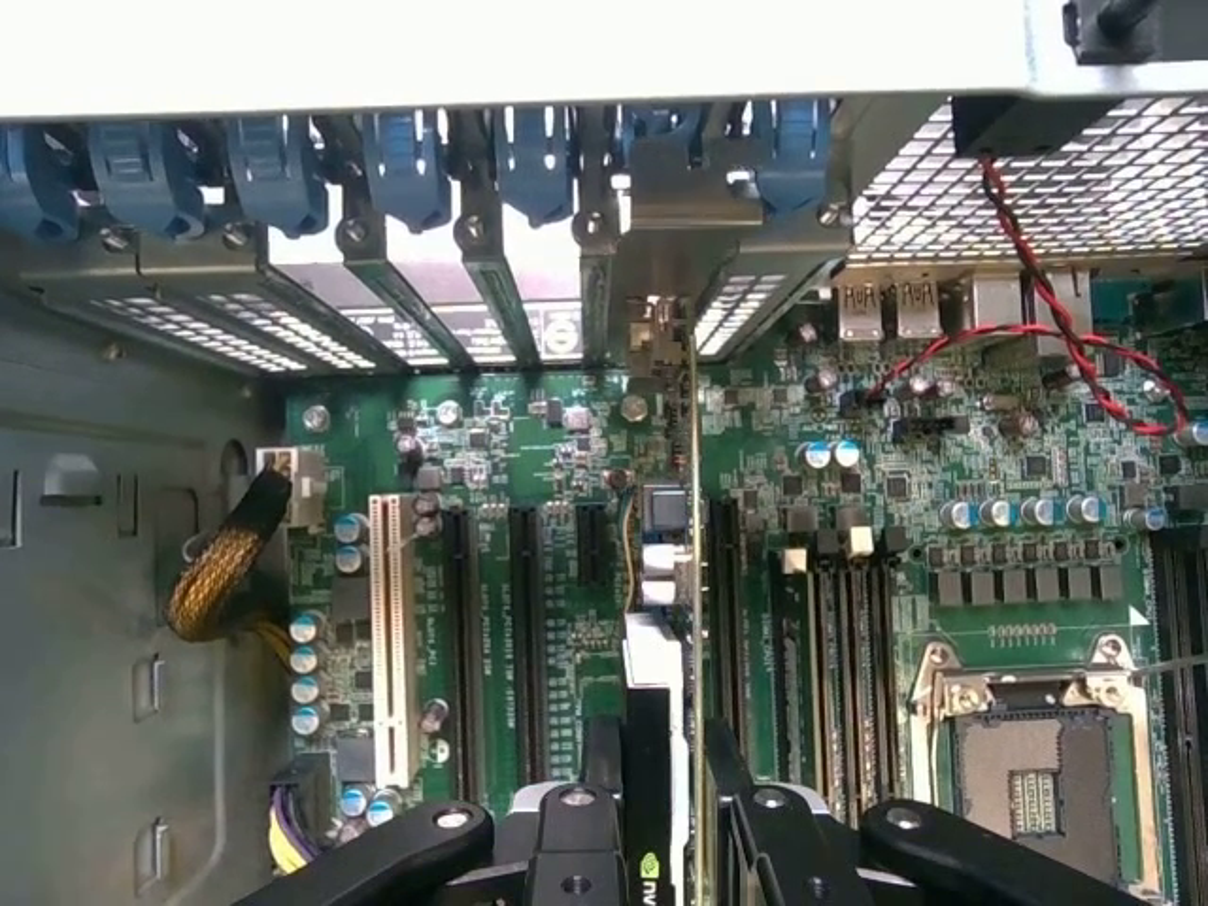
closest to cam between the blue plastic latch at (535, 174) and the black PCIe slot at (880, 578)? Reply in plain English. Weighing the blue plastic latch at (535, 174) against the black PCIe slot at (880, 578) for camera distance, the nearer is the blue plastic latch.
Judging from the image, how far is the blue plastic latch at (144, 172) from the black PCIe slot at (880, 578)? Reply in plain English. Going straight from the blue plastic latch at (144, 172) to the black PCIe slot at (880, 578) covers 21.4 cm.
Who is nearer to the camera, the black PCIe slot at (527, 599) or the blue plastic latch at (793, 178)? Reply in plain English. Of the black PCIe slot at (527, 599) and the blue plastic latch at (793, 178), the lower depth value goes to the blue plastic latch.
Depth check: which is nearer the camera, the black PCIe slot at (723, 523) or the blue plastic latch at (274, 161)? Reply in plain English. In this photo, of the black PCIe slot at (723, 523) and the blue plastic latch at (274, 161), the one closer to the camera is the blue plastic latch.
